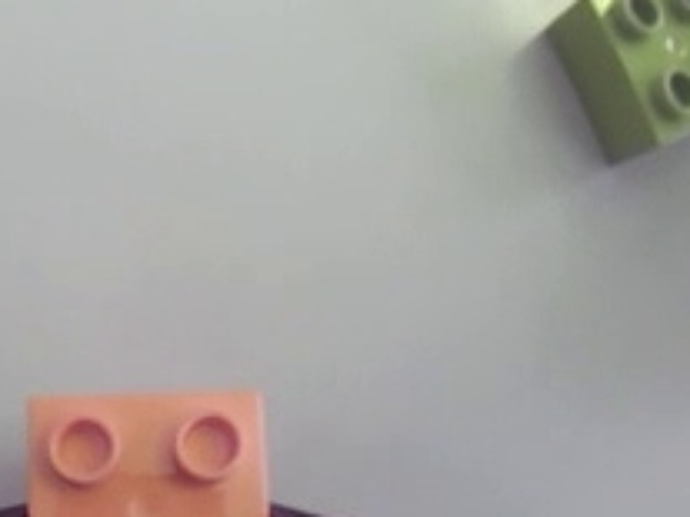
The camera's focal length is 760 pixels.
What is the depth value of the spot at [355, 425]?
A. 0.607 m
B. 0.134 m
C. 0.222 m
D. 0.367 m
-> B.
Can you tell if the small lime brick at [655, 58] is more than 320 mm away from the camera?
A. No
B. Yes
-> A.
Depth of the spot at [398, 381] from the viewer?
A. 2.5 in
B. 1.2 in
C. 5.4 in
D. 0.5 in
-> C.
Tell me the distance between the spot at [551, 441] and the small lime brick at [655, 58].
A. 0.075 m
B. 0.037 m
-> A.
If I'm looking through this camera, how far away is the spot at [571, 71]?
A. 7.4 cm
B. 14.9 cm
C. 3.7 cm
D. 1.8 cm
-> B.
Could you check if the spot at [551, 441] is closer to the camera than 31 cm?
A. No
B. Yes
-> B.
